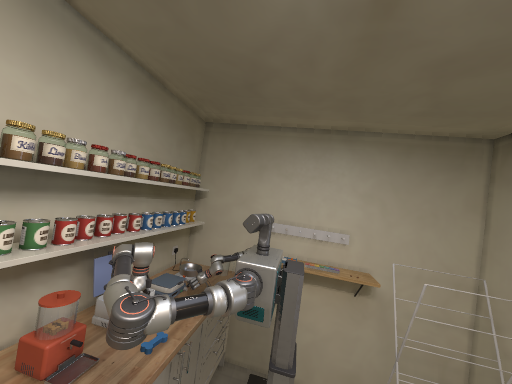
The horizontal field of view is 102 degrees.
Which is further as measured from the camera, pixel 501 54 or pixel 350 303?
pixel 350 303

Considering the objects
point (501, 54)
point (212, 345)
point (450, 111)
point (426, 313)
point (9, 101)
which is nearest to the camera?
point (9, 101)

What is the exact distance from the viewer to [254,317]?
888 millimetres

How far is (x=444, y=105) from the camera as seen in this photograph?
4.294 feet

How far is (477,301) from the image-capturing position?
5.448ft

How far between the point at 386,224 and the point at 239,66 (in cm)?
172.9

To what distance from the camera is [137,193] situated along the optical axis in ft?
4.721

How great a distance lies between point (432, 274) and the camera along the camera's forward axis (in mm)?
1740

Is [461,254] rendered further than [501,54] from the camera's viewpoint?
Yes

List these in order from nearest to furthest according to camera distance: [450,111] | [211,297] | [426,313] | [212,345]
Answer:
[211,297], [450,111], [212,345], [426,313]

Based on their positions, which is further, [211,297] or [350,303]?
[350,303]

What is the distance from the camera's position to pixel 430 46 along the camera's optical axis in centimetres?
88.0

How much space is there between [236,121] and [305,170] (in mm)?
851

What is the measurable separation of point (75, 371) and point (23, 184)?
764mm

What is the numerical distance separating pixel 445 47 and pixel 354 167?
1111mm

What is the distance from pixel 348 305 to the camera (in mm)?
1861

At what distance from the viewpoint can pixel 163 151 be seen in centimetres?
164.5

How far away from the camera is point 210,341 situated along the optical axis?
1557 millimetres

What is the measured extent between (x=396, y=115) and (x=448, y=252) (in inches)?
48.24

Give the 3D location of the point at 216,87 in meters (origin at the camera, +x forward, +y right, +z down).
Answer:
(1.472, -0.281, -0.742)

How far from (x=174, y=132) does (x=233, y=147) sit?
0.618 metres

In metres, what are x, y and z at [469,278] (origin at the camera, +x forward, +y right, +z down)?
(1.685, 1.737, 0.704)

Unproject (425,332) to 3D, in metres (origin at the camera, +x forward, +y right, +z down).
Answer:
(1.729, 1.414, 1.172)
